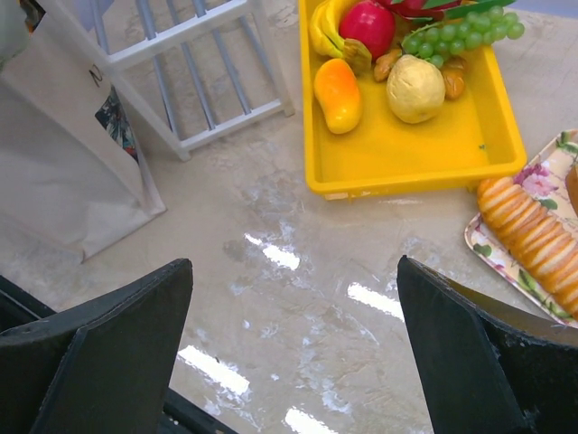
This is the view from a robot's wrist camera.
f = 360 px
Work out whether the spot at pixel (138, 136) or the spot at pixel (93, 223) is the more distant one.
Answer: the spot at pixel (138, 136)
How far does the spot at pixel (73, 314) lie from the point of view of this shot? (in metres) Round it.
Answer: approximately 0.09 m
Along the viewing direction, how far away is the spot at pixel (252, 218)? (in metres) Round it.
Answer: approximately 0.49 m
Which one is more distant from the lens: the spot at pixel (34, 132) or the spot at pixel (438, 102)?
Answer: the spot at pixel (438, 102)
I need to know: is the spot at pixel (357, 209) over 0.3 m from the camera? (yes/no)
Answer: yes
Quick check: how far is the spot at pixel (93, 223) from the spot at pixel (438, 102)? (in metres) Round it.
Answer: approximately 0.49 m
